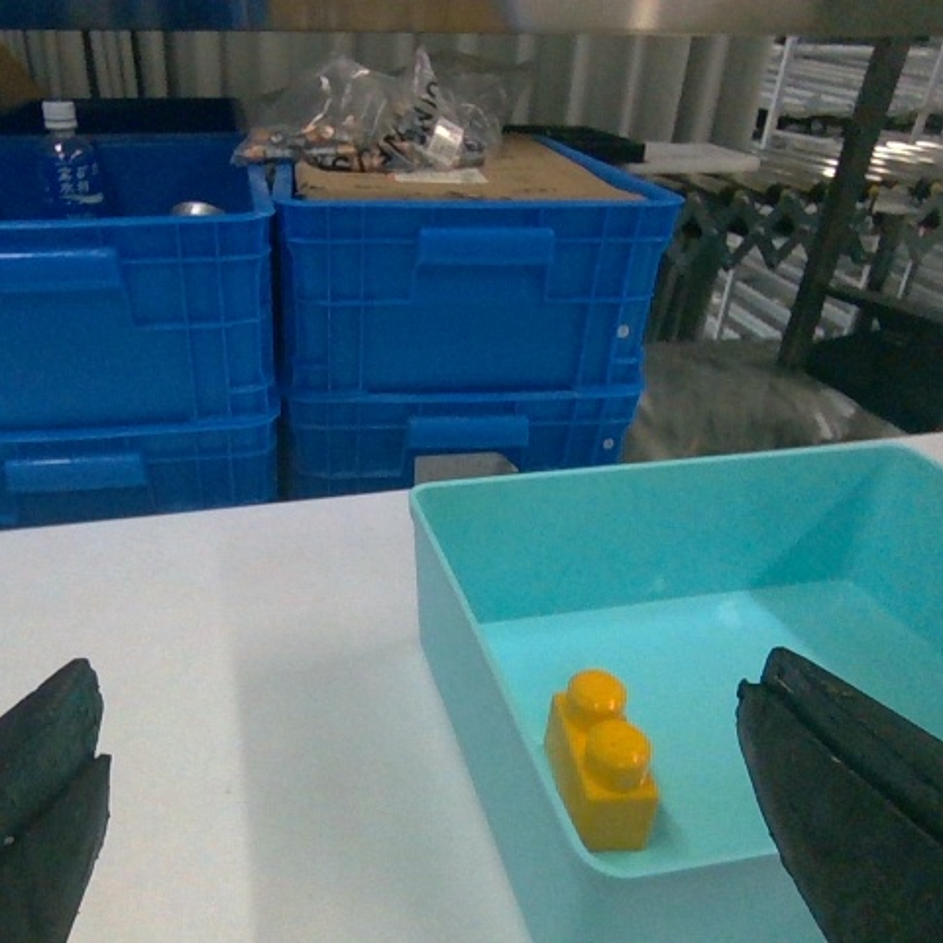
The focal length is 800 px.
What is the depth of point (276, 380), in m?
0.646
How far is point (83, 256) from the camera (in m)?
0.529
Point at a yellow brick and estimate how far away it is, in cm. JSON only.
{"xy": [604, 763], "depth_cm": 32.7}
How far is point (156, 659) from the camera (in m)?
0.466
